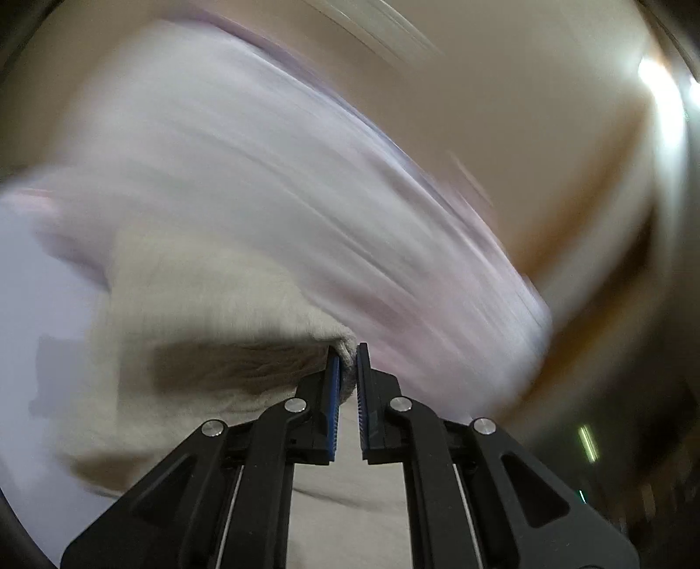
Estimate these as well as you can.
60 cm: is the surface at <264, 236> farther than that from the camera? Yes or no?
No
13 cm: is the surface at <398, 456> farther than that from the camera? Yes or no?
No
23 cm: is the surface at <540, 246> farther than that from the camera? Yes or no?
Yes
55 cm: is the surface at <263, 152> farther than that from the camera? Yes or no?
No
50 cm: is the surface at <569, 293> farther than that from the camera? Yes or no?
Yes
